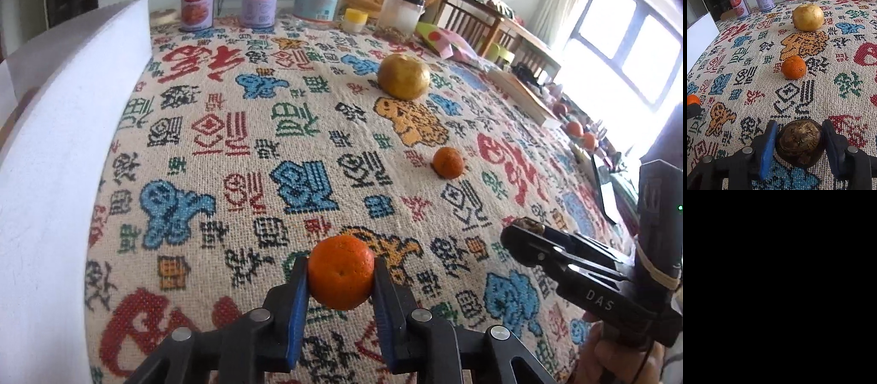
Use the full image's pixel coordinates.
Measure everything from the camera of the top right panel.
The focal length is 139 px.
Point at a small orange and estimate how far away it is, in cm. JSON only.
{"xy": [794, 67], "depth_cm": 17.1}
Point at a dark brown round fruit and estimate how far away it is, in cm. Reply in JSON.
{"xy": [800, 145], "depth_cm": 9.3}
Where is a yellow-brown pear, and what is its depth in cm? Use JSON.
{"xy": [807, 17], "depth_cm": 23.2}
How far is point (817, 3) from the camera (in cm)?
39.0
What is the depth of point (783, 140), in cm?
9.9
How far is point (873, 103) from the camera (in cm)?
13.5
